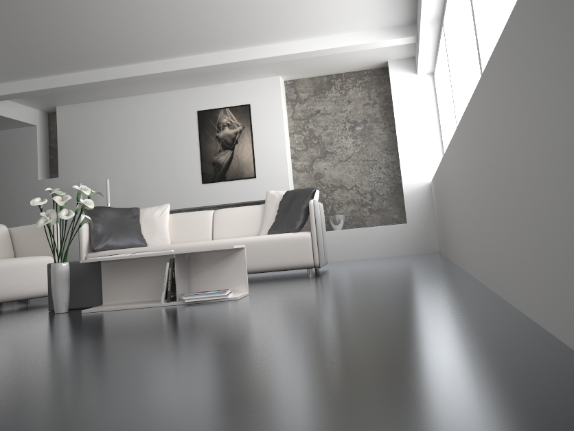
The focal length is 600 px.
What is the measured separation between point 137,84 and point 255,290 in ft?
14.9

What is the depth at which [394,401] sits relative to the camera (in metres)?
1.17

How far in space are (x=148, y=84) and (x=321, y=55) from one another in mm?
2470

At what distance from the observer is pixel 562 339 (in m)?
1.53

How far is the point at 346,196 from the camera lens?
8.03 meters

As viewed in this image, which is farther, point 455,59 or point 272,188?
point 272,188

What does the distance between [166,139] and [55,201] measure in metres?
4.55

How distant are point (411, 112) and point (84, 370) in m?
6.43

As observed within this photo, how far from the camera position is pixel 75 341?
2506 millimetres

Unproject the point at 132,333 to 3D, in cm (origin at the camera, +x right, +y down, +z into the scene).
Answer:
(-64, 48, 259)

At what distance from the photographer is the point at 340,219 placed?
781 cm

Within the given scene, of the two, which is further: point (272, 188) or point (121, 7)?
point (272, 188)

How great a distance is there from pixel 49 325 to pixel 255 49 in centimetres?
428

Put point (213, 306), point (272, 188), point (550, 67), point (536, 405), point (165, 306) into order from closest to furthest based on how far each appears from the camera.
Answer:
1. point (536, 405)
2. point (550, 67)
3. point (213, 306)
4. point (165, 306)
5. point (272, 188)

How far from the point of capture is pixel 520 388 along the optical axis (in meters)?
1.17

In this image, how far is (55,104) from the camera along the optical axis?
334 inches

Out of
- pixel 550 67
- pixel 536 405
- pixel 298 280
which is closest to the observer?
pixel 536 405

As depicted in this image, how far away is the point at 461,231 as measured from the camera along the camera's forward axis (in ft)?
13.3

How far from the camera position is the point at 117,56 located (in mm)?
6620

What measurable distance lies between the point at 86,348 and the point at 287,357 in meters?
0.92

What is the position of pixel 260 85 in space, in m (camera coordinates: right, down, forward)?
(-0.36, -1.74, 8.01)

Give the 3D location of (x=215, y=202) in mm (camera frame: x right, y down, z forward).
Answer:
(-950, -180, 8090)

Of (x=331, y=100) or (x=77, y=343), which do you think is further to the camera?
(x=331, y=100)
